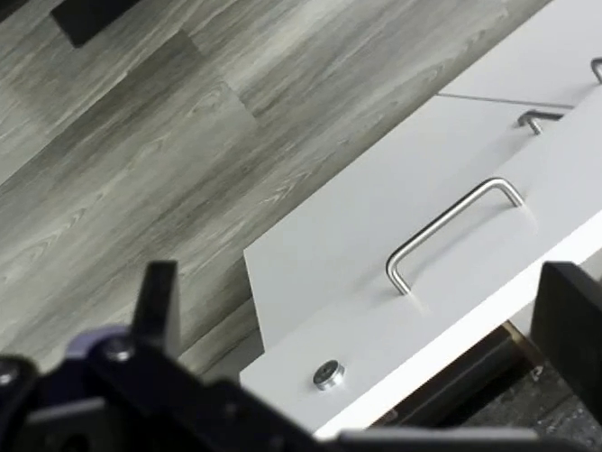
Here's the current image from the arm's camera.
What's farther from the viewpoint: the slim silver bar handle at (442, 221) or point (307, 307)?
Point (307, 307) lies farther out.
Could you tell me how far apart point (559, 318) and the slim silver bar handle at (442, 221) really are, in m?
Somewhere around 0.342 m.
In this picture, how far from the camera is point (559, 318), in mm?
About 156 mm.
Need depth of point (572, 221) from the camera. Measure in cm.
I'd say 43.2 cm.
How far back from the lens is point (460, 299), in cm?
It's roughly 44.0 cm from the lens.
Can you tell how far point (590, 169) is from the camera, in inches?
Its depth is about 18.7 in.
